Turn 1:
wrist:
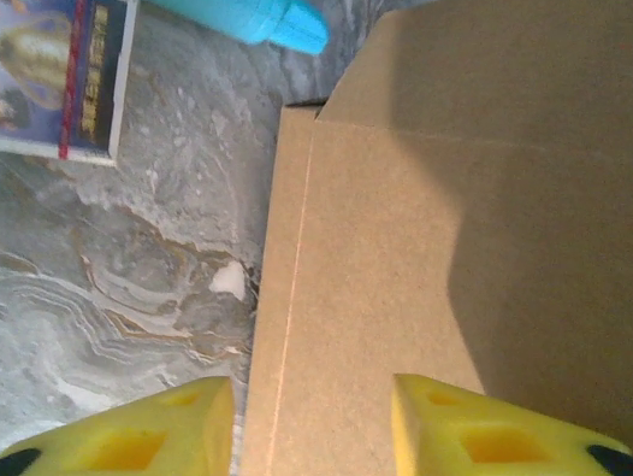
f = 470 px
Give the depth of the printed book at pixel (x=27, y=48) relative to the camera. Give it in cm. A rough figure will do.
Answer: 14 cm
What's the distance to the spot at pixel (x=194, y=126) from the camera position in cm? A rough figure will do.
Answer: 20 cm
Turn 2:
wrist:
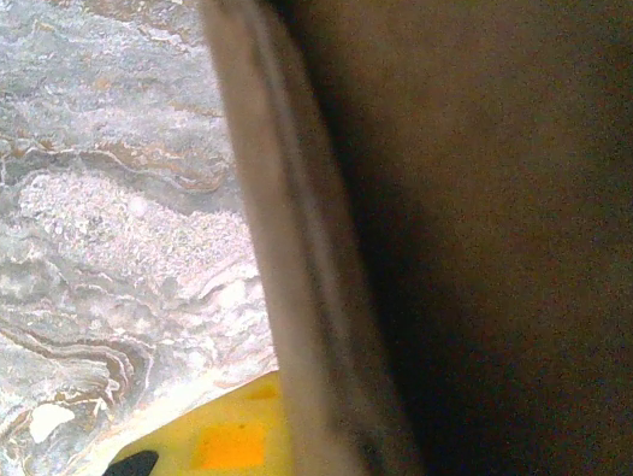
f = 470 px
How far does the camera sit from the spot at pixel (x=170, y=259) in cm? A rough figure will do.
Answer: 30 cm
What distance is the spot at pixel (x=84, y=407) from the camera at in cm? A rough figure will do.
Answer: 27 cm
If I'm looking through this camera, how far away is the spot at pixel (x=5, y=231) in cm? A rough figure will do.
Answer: 24 cm
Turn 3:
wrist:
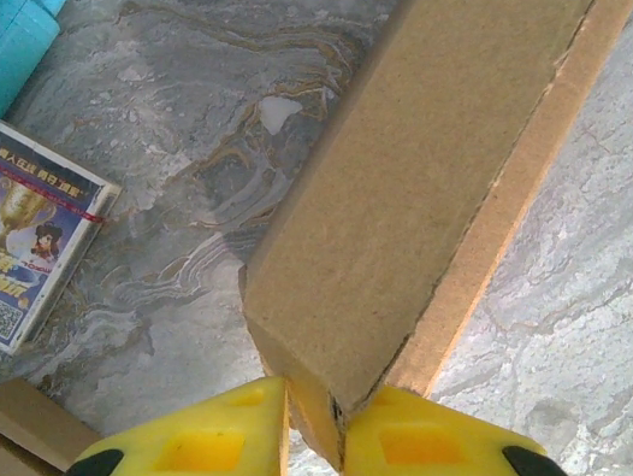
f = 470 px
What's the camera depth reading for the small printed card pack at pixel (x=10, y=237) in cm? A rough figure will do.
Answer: 21 cm
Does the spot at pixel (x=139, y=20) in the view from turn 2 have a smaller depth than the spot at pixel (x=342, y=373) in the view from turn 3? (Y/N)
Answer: N
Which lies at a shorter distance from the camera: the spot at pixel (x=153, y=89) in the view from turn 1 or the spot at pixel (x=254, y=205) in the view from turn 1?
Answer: the spot at pixel (x=153, y=89) in the view from turn 1
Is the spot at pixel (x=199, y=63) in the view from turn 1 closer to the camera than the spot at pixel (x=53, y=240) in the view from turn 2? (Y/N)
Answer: Y
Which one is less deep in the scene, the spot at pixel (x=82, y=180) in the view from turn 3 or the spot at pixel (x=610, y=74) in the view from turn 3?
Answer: the spot at pixel (x=82, y=180) in the view from turn 3
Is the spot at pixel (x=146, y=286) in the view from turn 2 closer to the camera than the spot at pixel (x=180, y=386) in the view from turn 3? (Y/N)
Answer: N
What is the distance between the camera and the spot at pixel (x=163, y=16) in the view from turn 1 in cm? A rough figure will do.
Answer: 18 cm
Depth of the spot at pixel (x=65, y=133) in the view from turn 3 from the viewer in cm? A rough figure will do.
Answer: 23 cm
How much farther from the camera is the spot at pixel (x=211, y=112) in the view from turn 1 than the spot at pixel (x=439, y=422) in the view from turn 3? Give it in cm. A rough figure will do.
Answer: 14 cm
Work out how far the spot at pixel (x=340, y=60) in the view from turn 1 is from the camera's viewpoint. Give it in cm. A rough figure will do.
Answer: 25 cm
